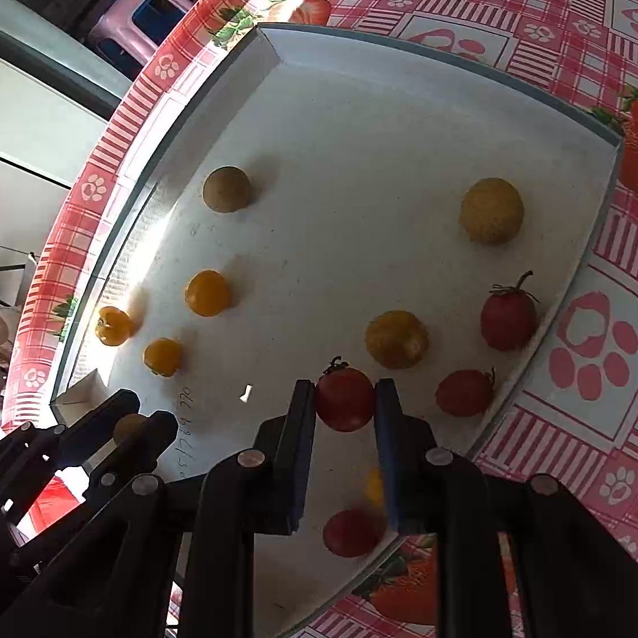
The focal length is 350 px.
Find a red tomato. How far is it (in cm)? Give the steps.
Position in the image: (345, 399)
Opposite edges: (327, 426), (361, 372)
Size in pixels = √((361 − 327)² + (426 − 372)²) = 64 px
True size ≈ 2.2 cm
Depth = focal length × true size ÷ size in pixels = 350 × 2.2 ÷ 64 = 12.0 cm
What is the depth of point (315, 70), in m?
0.179
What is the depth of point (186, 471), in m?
0.166
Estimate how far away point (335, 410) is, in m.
0.112
